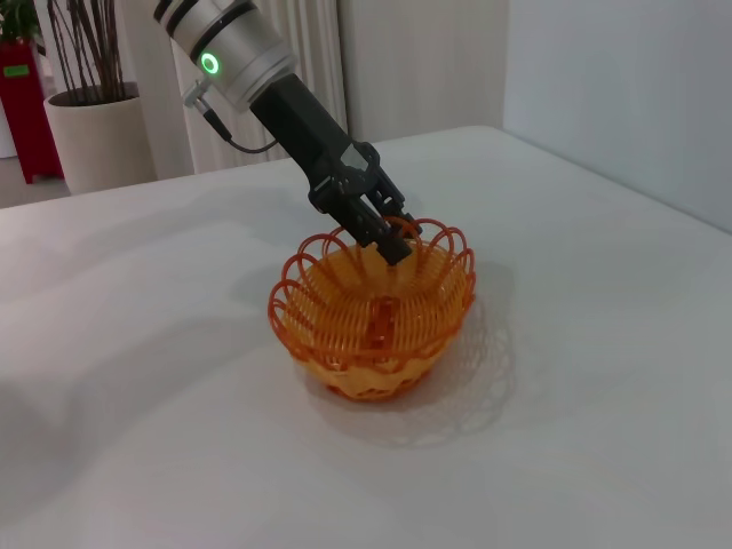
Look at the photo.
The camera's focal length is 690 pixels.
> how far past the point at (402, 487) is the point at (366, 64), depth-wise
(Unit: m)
approx. 1.121 m
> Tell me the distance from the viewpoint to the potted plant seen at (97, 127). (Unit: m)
approx. 1.765 m
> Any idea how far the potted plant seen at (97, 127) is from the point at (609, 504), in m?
approx. 1.724 m
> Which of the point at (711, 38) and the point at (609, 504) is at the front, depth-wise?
the point at (609, 504)
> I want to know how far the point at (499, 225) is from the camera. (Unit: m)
approx. 0.594 m
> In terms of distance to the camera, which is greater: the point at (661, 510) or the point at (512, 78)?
the point at (512, 78)
